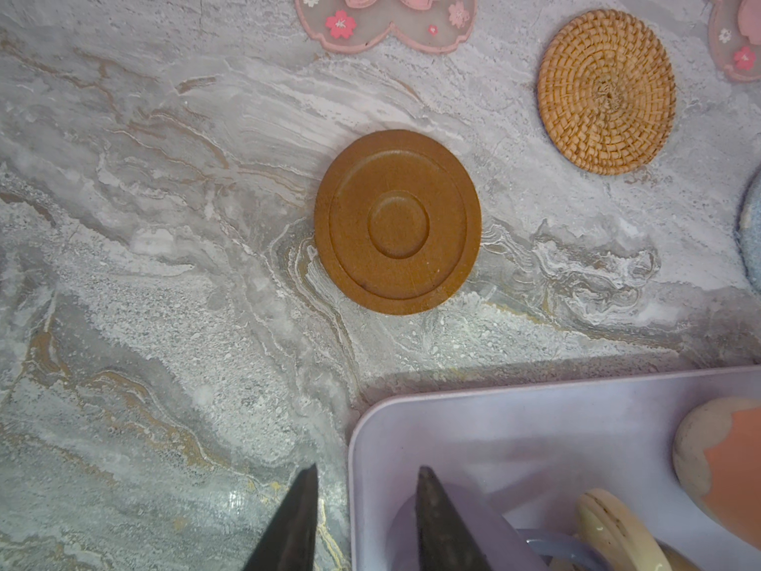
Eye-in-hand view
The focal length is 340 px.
Operator: In its own camera frame, must the tool tip rise or drop to point straight at the woven rattan disc at pixel (605,81)? Tell me briefly.
Robot: Looks like up.
Operator: What two moves in the plane at right angles to the fingers would put the TCP in line with the wooden coaster at pixel (395,204)? Answer in a sentence.
Robot: I'd say 0.018m right and 0.038m up.
Operator: Work out how far left or right the woven rattan disc at pixel (605,81) is from the claw. Tell me briefly.
Robot: Close to 0.169m right.
